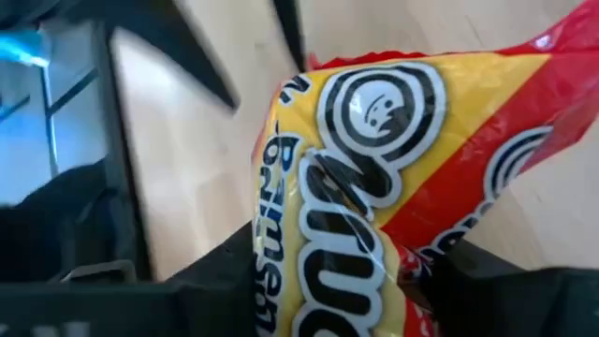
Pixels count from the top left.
| claw alignment to the yellow-and-red noodle packet at (393, 168) (cm; use signs: + is right and up) | (0.9, 3.4) |
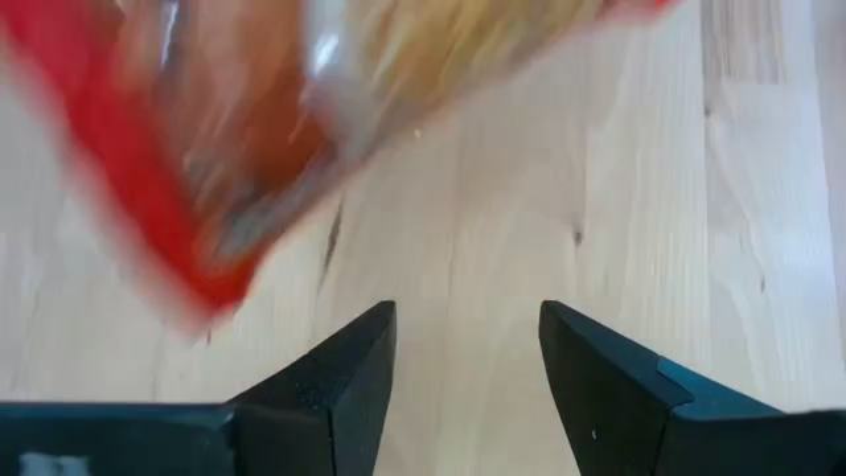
| claw alignment to the packet at (251, 146) (cm; use signs: + is right and up) | (-7.6, 3.5) |
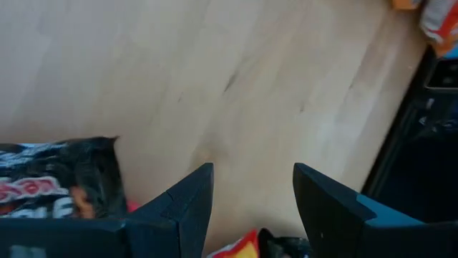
| claw alignment to the dark packet at (61, 190) (cm; count right and up as positive) | (-11.0, -2.3) |
